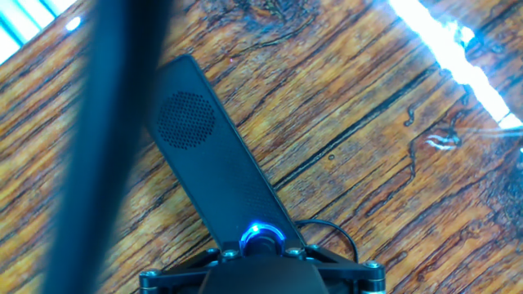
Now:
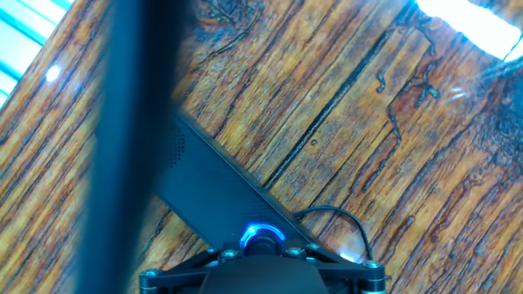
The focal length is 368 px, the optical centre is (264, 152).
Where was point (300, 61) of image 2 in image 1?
[339, 76]
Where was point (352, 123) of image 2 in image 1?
[373, 149]
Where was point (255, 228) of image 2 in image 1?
[258, 227]
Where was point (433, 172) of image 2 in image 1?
[436, 215]
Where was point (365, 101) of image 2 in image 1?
[391, 131]
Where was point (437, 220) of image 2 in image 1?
[427, 262]
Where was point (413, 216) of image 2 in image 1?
[406, 252]
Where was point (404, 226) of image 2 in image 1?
[396, 259]
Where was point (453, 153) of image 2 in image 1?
[458, 201]
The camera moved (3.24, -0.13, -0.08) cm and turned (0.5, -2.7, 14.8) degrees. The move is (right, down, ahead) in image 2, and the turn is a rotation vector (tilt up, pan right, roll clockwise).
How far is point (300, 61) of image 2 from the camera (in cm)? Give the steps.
Same point in image 1: (339, 76)
Lens distortion: small
Corrected for the turn = (339, 76) rotated by (-0.5, 2.7, -14.8) degrees = (335, 60)
Disparity in x = 335 − 300 = 35 px
Pixels from centre = 335 − 264 = 71 px
Depth = (focal length × move right − pixels from centre × move ahead) ÷ disparity = (368 × 3.24 − 71 × (-0.08)) ÷ 35 = (1192.32 − (-5.68)) ÷ 35 = 1198 ÷ 35 = 34.2 cm
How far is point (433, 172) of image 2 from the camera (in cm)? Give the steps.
Same point in image 1: (436, 215)
Lens distortion: small
Corrected for the turn = (436, 215) rotated by (-0.5, 2.7, -14.8) degrees = (469, 170)
Disparity in x = 469 − 433 = 36 px
Pixels from centre = 469 − 264 = 205 px
Depth = (focal length × move right − pixels from centre × move ahead) ÷ disparity = (368 × 3.24 − 205 × (-0.08)) ÷ 36 = (1192.32 − (-16.4)) ÷ 36 = 1208.72 ÷ 36 = 33.6 cm
